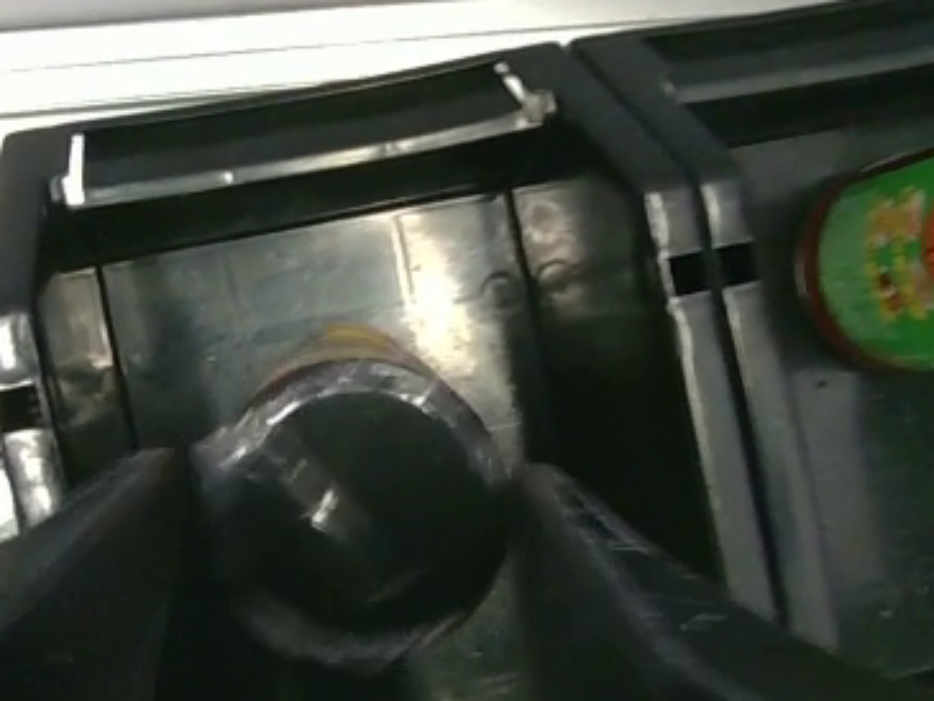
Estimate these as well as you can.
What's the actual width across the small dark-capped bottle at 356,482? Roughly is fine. 4 cm
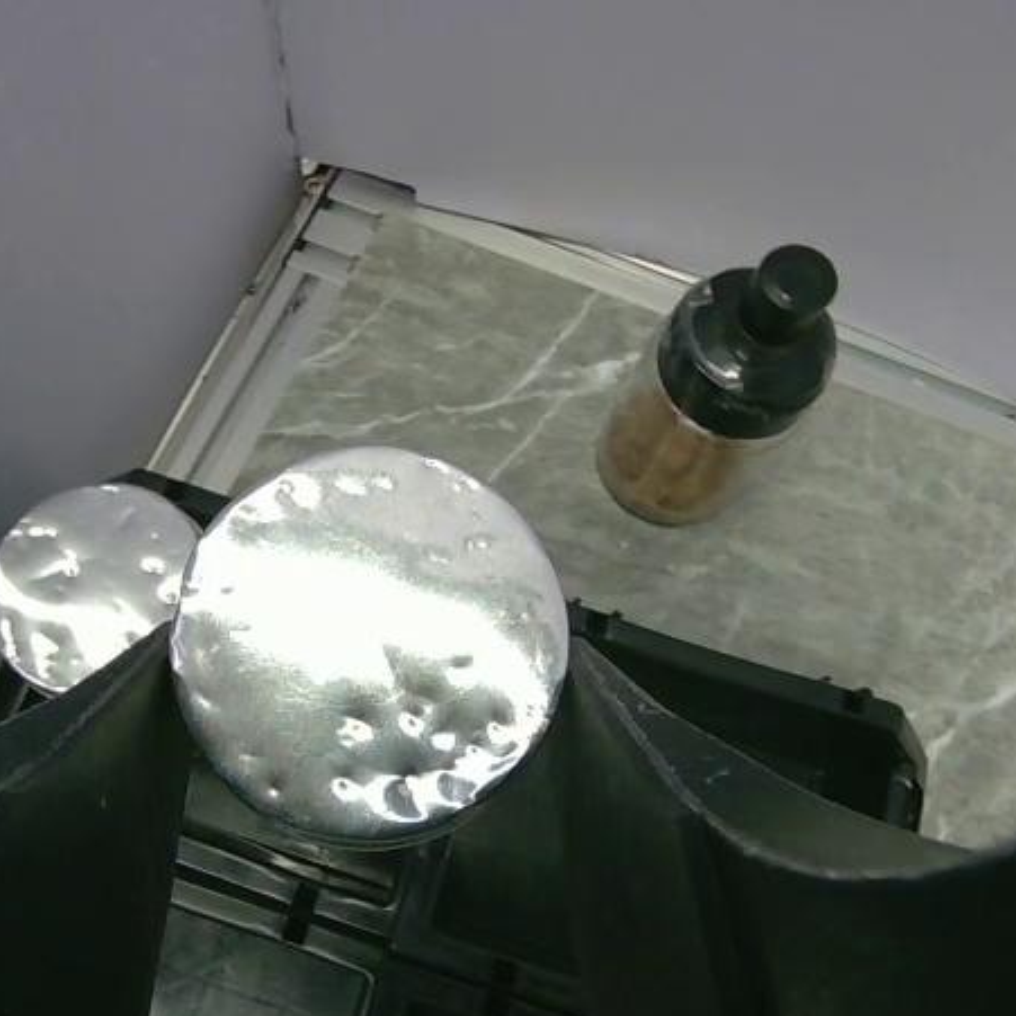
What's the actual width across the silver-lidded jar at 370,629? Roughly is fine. 6 cm
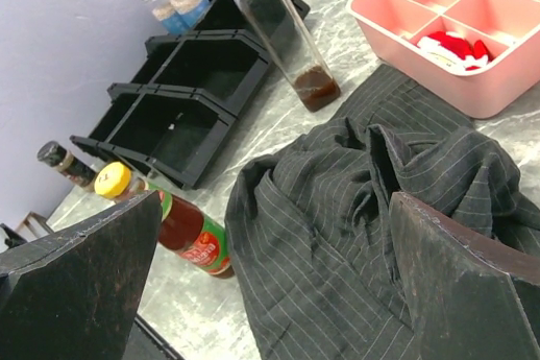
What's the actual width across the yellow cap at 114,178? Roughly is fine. 3 cm
